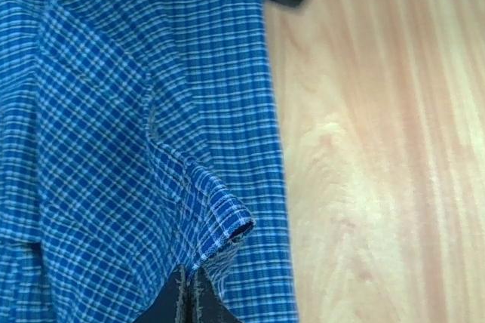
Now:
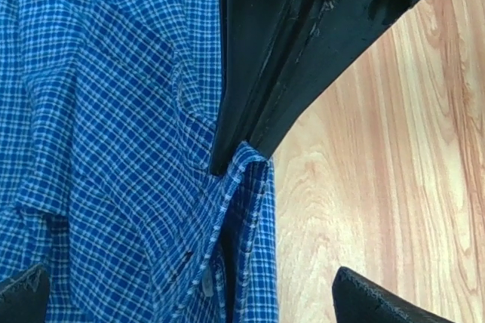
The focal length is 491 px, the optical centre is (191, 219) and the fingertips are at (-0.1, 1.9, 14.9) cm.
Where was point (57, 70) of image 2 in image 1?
[21, 83]
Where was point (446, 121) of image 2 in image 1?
out of view
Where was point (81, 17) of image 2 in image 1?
[40, 18]
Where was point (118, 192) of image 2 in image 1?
[93, 219]
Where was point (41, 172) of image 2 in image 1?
[13, 201]
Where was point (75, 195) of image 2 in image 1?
[41, 224]
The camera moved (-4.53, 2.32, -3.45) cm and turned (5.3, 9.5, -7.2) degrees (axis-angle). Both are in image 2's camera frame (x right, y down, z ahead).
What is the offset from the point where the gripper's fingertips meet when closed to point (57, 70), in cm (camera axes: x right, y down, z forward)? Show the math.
In image 1: (21, 83)
Lens distortion: small
Without the rotation = (21, 83) rotated by (-5.3, -9.5, 7.2) degrees = (-54, 97)
Shift in x = -54 - 57 = -111 px
Pixels from centre = -54 - 191 = -245 px
Depth = (focal length * move right - pixels from centre * move ahead) / shift = (491 * (-4.53) - (-245) * (-3.45)) / (-111) = (-2224.23 - 845.25) / (-111) = -3069.48 / (-111) = 27.7 cm
Right of the camera = (x - centre x) * depth / focal length = (57 - 191) * 27.7 / 491 = -7.6 cm
Down from the camera = (y - centre y) * depth / focal length = (70 - 219) * 27.7 / 491 = -8.4 cm
From the fingertips = (right, down, depth) - fingertips = (-7.6, -8.4, 27.7) - (-0.1, 1.9, 14.9) = (-7.5, -10.3, 12.8) cm
Between the fingers? no
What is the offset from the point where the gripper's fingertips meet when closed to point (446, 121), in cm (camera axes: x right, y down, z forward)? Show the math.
In image 1: out of view, so can't triangulate
Estimated depth ~ 33.3 cm
Right of the camera ~ 17.5 cm
Down from the camera ~ -6.7 cm
From the fingertips = (right, down, depth) - fingertips = (17.5, -6.7, 33.3) - (-0.1, 1.9, 14.9) = (17.6, -8.6, 18.4) cm
Between the fingers? no
